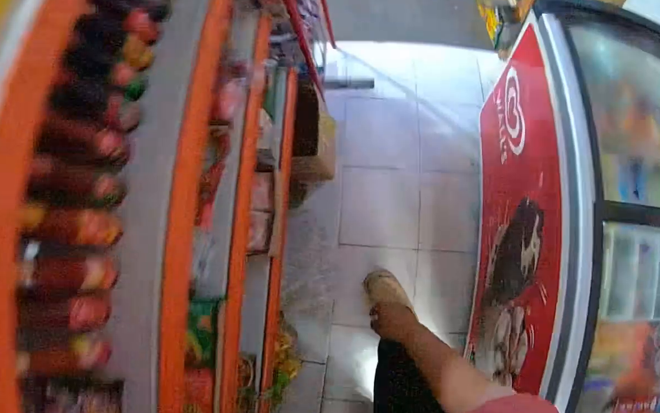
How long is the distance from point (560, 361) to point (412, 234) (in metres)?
0.824

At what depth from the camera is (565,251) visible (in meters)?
0.528

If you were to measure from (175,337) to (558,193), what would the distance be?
2.371 feet

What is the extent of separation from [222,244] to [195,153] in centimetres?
19.3

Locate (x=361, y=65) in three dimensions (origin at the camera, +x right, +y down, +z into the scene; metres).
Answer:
(0.154, -0.610, 1.390)

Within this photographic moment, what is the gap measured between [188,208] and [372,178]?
38.72 inches

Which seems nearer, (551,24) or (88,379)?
(88,379)

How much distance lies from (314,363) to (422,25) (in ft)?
5.801

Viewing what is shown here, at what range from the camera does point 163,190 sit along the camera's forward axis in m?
0.381

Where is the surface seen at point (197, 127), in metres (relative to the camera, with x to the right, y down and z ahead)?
(-0.172, -0.108, 0.420)

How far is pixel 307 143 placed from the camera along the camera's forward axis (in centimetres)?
96.0

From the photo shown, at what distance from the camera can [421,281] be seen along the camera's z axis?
1.226 meters

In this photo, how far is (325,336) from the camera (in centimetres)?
114.8

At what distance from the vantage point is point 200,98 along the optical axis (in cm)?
42.5

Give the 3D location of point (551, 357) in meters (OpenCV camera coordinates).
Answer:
(0.429, 0.261, 0.492)

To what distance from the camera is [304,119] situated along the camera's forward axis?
37.60 inches

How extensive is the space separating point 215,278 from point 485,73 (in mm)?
1436

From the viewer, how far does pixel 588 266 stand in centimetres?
46.2

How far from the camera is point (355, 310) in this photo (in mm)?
1221

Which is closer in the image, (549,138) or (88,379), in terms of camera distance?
(88,379)
